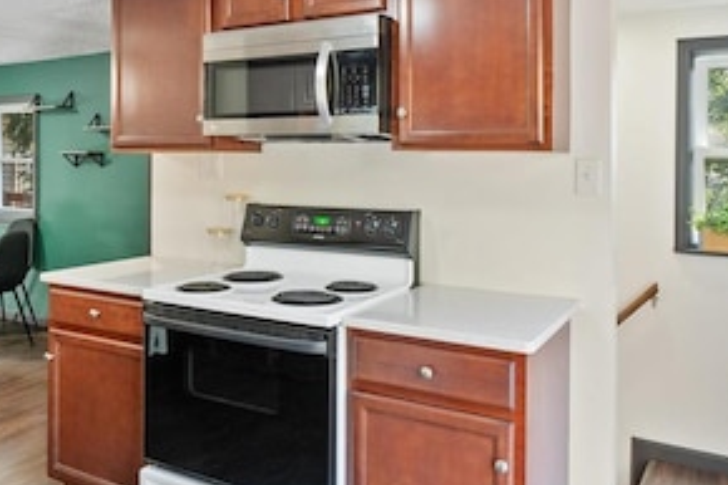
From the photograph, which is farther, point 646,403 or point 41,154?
point 41,154

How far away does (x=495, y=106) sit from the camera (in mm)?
2231

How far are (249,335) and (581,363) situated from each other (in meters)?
1.09

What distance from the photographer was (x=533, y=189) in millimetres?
2493

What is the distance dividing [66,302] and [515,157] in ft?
5.82

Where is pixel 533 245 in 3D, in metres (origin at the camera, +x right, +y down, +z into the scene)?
(0.57, 0.00, 2.51)

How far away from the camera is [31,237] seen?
17.4ft

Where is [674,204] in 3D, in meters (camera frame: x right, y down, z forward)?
(1.43, -0.19, 3.43)

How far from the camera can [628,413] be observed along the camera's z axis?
3.60 metres

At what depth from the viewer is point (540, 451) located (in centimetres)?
214

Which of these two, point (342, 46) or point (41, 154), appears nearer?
point (342, 46)

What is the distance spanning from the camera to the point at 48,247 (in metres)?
5.47

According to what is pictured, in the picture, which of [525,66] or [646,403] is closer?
[525,66]

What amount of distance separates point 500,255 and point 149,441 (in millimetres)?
1378

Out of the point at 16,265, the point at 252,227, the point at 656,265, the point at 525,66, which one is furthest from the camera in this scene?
the point at 16,265

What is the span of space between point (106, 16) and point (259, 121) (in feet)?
5.82

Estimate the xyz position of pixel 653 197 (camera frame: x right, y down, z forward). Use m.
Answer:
(1.36, -0.23, 3.47)

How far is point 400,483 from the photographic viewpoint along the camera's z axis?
2.13 m

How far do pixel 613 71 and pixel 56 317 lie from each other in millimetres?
2228

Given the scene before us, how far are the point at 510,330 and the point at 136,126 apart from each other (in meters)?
1.82

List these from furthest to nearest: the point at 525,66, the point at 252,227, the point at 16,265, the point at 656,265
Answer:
the point at 16,265, the point at 656,265, the point at 252,227, the point at 525,66

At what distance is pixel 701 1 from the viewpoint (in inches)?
123

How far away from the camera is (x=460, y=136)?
230 centimetres
